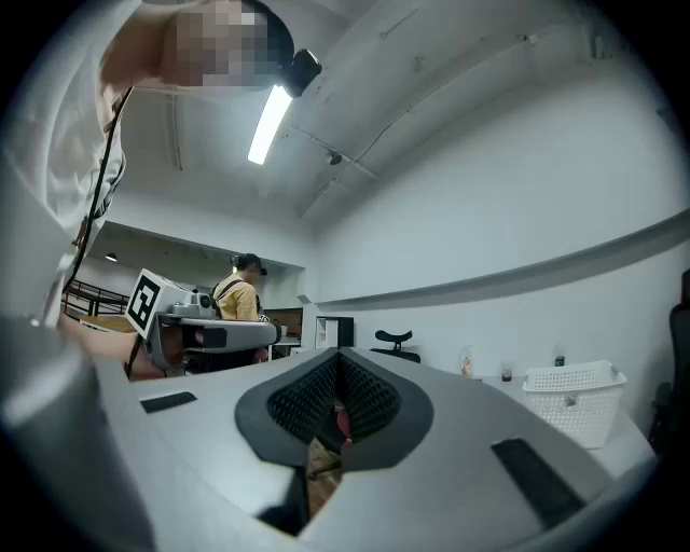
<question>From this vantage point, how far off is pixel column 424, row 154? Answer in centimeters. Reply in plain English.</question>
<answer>In this image, the depth of pixel column 424, row 154 is roughly 143.2 cm.</answer>
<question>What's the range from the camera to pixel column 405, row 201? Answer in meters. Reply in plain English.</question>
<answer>The camera is separated from pixel column 405, row 201 by 1.581 m.</answer>
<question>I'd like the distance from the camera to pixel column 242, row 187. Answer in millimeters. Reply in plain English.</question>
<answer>From where the picture was taken, pixel column 242, row 187 is about 2504 mm away.</answer>
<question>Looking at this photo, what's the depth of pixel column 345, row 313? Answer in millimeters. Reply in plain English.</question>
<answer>The range from the camera to pixel column 345, row 313 is 2313 mm.</answer>
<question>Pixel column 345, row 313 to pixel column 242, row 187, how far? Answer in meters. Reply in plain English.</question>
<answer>Pixel column 345, row 313 and pixel column 242, row 187 sit about 2.857 m from each other.</answer>
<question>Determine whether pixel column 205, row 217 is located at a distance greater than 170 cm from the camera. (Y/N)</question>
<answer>Y</answer>
